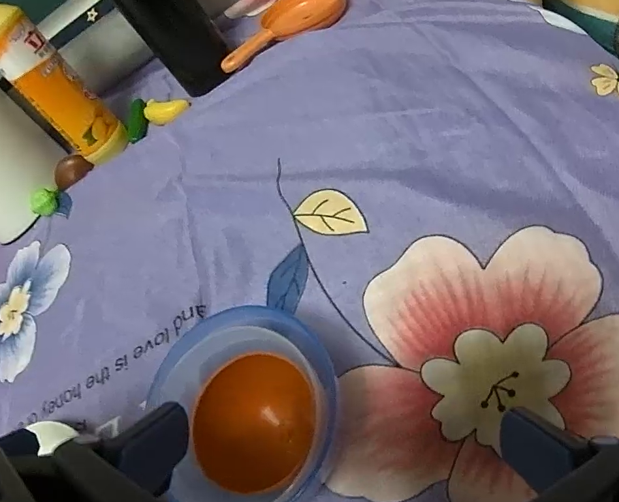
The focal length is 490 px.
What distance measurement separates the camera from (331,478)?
207 millimetres

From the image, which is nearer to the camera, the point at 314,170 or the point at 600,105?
the point at 600,105

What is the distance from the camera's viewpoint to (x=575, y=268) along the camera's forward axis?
0.685 feet

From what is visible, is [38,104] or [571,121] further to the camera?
[38,104]

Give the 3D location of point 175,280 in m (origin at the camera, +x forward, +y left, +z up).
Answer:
(0.331, 0.094, -0.020)

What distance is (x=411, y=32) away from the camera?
373mm

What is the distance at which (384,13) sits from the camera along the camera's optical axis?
406 millimetres

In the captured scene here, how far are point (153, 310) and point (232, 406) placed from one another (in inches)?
6.79

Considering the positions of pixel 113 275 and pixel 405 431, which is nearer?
pixel 405 431

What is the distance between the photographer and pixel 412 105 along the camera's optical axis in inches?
12.66

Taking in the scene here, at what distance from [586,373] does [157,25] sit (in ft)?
1.447

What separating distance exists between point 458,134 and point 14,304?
1.460 ft

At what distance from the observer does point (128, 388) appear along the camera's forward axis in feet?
0.980

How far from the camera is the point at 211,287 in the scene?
0.311m

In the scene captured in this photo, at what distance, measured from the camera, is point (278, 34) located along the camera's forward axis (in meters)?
0.441

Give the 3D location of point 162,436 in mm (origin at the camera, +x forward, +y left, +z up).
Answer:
(110, 37, -45)

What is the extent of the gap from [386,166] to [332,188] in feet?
0.121

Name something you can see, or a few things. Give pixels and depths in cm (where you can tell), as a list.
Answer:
- translucent blue bowl (247, 320)
- orange bowl (253, 424): 17.3 cm
